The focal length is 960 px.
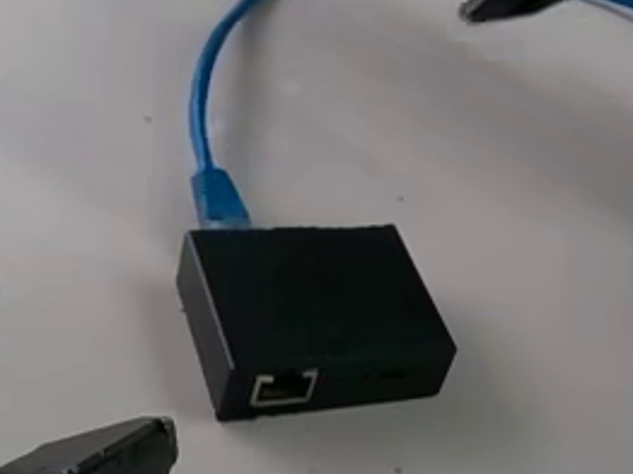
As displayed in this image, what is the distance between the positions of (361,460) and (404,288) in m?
0.043

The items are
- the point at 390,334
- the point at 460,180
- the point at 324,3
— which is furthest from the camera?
the point at 324,3

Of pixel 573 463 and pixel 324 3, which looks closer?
pixel 573 463

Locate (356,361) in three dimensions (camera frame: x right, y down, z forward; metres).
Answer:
(0.009, 0.028, 0.209)

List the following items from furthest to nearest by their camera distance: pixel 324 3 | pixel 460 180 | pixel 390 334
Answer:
pixel 324 3 > pixel 460 180 > pixel 390 334

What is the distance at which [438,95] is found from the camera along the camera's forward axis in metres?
0.335

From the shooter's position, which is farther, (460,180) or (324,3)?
(324,3)

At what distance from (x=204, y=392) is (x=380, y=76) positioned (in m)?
0.156

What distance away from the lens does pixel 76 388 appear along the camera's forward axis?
0.211 meters

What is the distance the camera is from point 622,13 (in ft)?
1.381

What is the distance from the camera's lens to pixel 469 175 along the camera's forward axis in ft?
0.998

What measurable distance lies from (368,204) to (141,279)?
7.3 centimetres

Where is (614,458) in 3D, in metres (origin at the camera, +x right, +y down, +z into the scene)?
(0.074, 0.054, 0.225)

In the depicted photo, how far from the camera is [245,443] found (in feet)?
0.680

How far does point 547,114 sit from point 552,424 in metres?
0.147

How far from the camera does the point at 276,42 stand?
0.337 m

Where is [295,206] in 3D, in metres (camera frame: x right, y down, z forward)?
(-0.005, -0.008, 0.273)

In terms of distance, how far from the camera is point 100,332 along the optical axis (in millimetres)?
224

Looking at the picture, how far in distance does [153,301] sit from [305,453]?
0.183ft

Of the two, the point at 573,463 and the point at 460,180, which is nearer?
the point at 573,463

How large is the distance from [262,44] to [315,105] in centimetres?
3.5

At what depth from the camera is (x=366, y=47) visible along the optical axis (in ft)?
1.142

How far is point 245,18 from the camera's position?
34.4 cm
